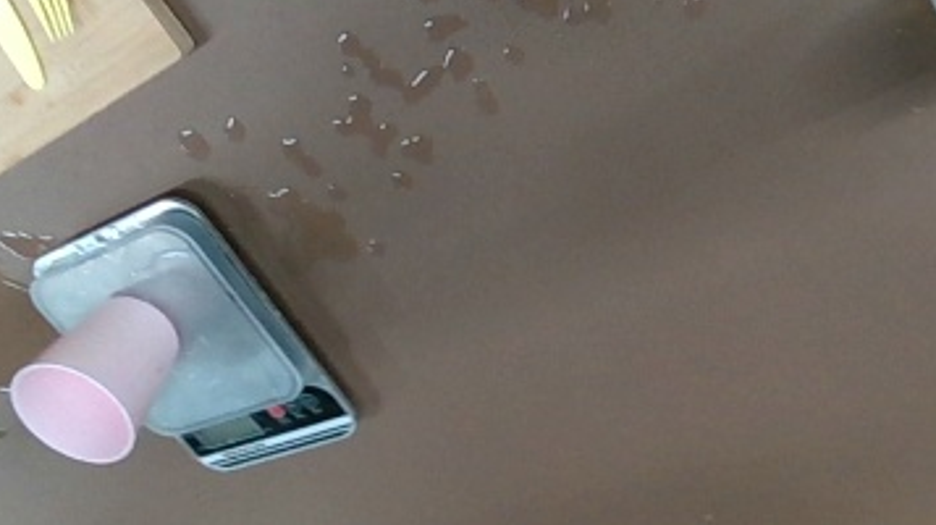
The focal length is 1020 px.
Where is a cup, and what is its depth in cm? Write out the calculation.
Location: (85, 395)
Edge pixels: (55, 446), (132, 297)
Size in pixels = sqrt((132 - 55)^2 + (446 - 297)^2) = 168 px
Real size ≈ 10.0 cm
Depth = focal length * real size / size in pixels = 1020 * 10.0 / 168 = 60.7 cm
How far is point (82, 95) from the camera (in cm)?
57.6
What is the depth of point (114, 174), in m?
0.630
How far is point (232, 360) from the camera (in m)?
0.656
